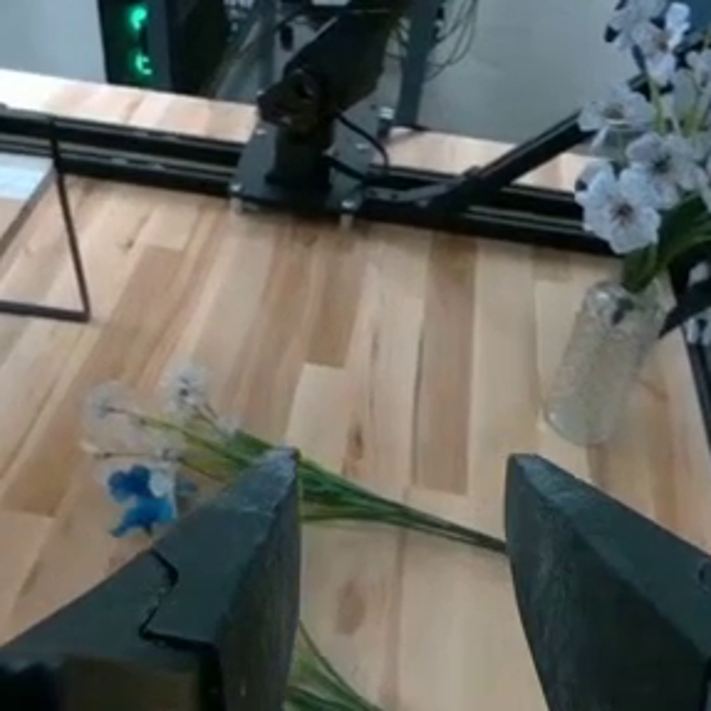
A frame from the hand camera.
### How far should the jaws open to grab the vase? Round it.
5 centimeters.

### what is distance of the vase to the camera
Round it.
52 centimeters.

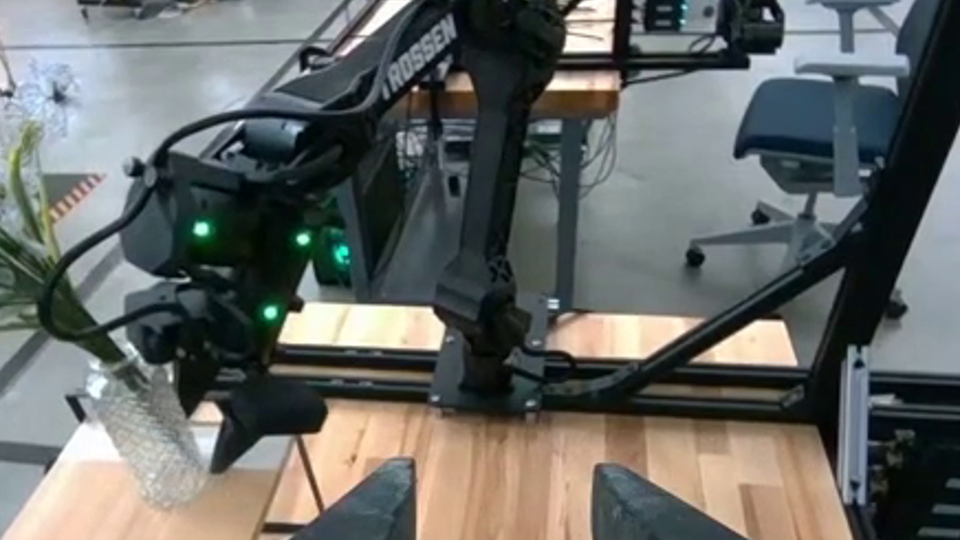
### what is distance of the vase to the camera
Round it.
51 centimeters.

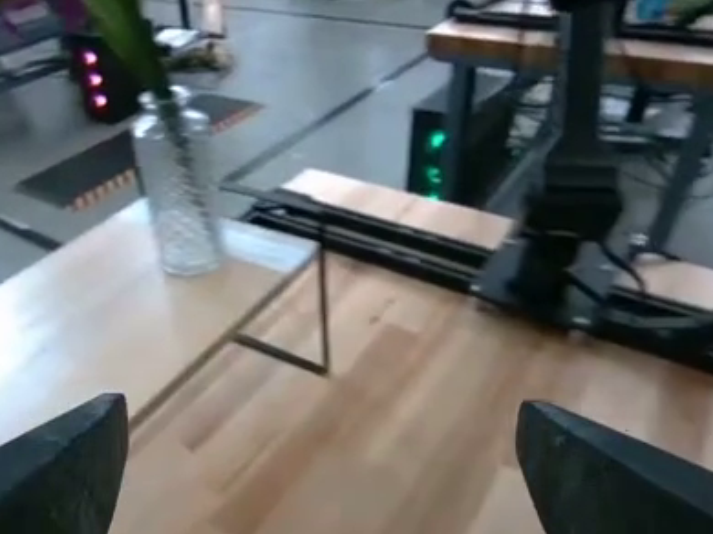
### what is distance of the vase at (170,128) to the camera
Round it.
41 centimeters.

